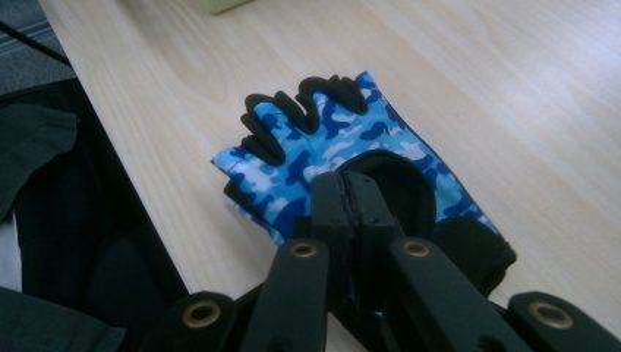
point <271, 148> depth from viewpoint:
14 cm
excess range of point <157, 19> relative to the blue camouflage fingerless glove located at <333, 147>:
7 cm
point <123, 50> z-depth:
20 cm
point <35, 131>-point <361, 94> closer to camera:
point <361, 94>
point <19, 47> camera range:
104 cm
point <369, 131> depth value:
15 cm
